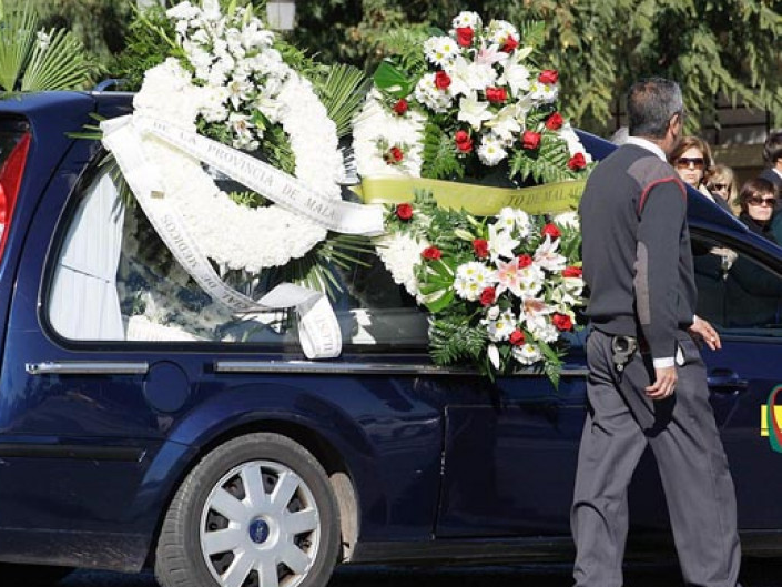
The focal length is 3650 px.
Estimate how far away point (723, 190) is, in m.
17.709
